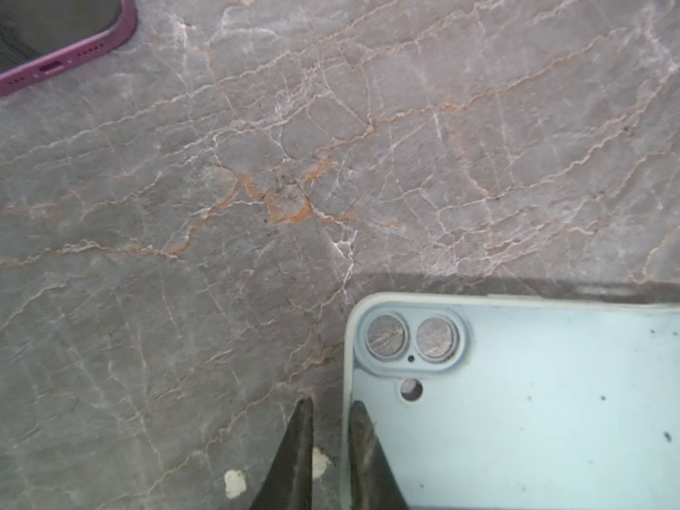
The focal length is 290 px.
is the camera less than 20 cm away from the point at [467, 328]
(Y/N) Y
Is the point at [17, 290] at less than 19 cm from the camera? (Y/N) Y
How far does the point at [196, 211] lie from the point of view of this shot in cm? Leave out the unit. 10.6
